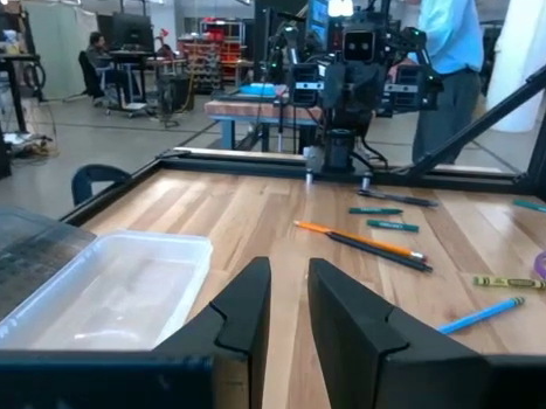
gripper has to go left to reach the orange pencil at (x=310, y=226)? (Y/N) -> N
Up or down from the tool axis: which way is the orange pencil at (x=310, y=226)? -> down
